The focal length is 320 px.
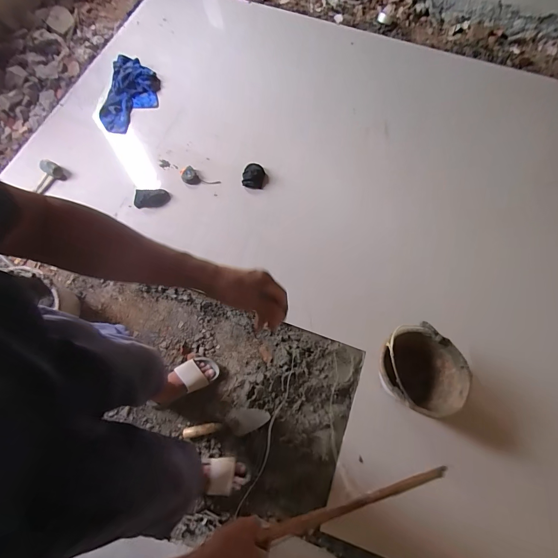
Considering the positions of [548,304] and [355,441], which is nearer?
[355,441]

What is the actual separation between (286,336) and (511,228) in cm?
177.2

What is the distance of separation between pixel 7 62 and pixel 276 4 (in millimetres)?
1561

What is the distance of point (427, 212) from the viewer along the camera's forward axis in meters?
2.25

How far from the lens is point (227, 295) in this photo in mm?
424

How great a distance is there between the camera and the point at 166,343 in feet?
4.03

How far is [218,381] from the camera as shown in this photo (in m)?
1.20

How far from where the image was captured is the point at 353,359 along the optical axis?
3.949ft

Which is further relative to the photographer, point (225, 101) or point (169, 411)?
point (225, 101)

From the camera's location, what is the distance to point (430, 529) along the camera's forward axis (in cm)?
103.7

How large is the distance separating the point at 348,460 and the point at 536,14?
2.61 meters

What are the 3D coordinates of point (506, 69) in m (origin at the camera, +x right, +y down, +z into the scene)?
(1.277, -1.176, 1.788)

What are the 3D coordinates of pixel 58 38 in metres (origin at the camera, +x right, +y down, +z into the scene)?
(-1.212, -1.322, 1.750)

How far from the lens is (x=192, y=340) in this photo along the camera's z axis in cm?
124.2

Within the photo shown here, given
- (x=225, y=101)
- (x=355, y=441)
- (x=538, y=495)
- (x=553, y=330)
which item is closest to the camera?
(x=355, y=441)

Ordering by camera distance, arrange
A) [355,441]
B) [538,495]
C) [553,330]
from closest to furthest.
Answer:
[355,441] < [538,495] < [553,330]

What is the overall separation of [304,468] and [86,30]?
249.6 centimetres

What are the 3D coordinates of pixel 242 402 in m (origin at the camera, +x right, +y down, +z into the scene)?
(-0.130, 0.445, 1.146)

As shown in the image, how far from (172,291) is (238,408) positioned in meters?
0.52

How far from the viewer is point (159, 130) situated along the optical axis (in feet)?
5.28

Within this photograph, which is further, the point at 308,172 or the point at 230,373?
the point at 308,172

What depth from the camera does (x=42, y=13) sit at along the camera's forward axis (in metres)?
1.78

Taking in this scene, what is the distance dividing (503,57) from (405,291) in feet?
4.65
